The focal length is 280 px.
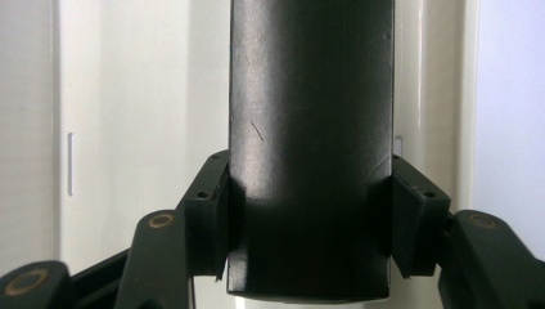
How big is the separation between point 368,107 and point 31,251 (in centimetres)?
18.0

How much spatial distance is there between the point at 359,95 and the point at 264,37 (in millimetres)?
33

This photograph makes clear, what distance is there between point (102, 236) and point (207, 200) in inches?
4.79

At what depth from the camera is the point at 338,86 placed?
81mm

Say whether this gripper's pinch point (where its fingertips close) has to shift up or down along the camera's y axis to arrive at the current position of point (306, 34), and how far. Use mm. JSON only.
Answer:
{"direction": "up", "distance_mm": 42}

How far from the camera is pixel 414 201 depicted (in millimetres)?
72

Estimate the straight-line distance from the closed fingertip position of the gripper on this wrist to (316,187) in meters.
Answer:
0.031

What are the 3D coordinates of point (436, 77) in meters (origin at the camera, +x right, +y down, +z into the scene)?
(0.077, -0.036, 0.130)

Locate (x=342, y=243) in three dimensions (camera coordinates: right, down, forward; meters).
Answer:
(0.021, 0.026, 0.082)

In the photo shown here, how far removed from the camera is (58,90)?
15.4 cm

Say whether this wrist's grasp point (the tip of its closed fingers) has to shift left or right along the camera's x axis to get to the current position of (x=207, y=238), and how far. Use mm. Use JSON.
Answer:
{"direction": "left", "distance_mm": 27}

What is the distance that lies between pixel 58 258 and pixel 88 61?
0.112 metres

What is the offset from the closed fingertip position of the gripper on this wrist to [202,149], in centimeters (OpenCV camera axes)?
(-4.6, -1.0, 3.3)

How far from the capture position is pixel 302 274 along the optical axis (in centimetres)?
8.4

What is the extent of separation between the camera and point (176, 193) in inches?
5.88

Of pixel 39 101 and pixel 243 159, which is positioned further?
pixel 39 101

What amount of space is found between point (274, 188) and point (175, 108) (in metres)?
0.089

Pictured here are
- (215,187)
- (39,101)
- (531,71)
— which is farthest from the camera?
(39,101)

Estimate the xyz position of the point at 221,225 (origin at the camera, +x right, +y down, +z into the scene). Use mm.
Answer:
(-14, 20, 79)

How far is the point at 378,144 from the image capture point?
8.2 centimetres

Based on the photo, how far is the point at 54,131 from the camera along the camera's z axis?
15.4 centimetres

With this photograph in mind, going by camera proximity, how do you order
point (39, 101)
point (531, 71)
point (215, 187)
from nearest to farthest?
point (215, 187), point (531, 71), point (39, 101)

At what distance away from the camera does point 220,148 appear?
14.5 cm

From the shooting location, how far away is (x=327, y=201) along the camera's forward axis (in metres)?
0.082

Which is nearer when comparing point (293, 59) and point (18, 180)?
point (293, 59)

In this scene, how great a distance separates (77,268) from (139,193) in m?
0.059

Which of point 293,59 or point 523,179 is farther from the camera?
point 523,179
